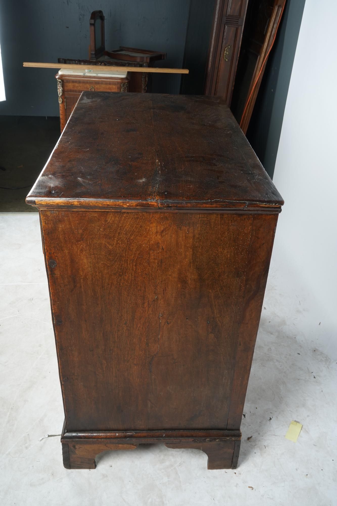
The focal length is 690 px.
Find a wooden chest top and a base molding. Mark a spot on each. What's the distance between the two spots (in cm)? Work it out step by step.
Wooden chest top: at (154, 158), depth ≈ 198.0 cm
Base molding: at (130, 439), depth ≈ 215.4 cm
Gap in the image plane ≈ 85.6 cm
Depth gap = 215.4 − 198.0 = 17.4 cm
Total distance = √(gap in the image plane² + depth gap²) = √(85.6² + 17.4²) = 87.4 cm
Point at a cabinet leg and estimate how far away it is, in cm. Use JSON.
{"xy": [87, 453], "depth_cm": 216.8}
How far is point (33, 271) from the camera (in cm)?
313.0
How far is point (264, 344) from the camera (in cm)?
276.8
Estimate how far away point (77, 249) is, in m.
1.825
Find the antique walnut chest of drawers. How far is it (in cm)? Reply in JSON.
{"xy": [156, 271], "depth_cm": 187.7}
